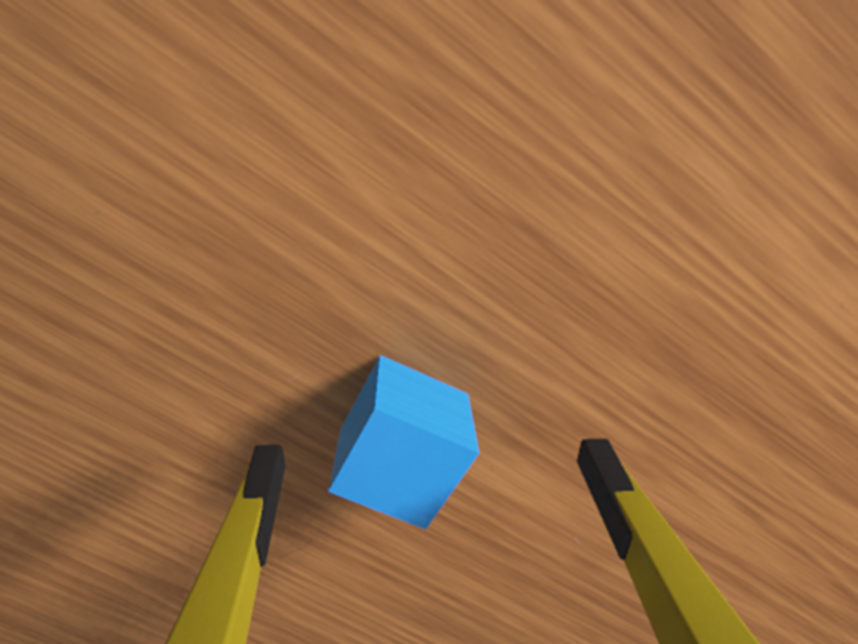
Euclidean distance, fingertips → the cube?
0.3 in
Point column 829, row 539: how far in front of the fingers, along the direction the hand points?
0.8 in
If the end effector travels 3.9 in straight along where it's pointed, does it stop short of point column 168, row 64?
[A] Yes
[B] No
B
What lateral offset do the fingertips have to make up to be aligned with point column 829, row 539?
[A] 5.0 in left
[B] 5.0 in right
B
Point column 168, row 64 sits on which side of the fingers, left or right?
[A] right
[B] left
B
